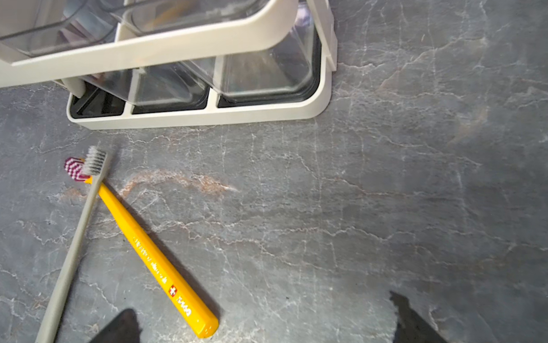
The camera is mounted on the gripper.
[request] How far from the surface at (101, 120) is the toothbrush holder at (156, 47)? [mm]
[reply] 145mm
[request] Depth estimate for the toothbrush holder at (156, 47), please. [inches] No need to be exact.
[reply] About 5in.
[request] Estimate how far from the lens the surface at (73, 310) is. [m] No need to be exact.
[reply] Estimated at 0.24m.
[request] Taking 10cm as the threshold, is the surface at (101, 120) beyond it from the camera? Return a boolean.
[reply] true
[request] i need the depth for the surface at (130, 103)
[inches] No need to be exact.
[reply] Roughly 9in.
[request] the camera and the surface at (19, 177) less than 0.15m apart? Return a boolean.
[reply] false
